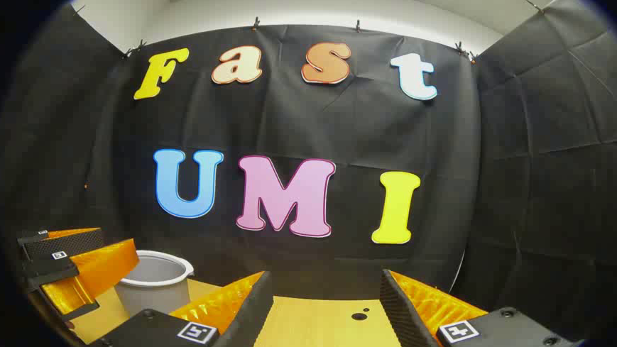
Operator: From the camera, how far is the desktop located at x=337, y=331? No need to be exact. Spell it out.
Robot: fifty-two centimetres
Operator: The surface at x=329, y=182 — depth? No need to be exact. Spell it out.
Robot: seventy-nine centimetres
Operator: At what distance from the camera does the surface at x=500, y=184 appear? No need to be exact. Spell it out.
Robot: sixty-three centimetres
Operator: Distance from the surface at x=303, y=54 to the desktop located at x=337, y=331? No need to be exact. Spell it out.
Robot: one hundred twenty-two centimetres
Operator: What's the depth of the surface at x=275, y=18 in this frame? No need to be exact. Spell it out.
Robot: one hundred eleven centimetres
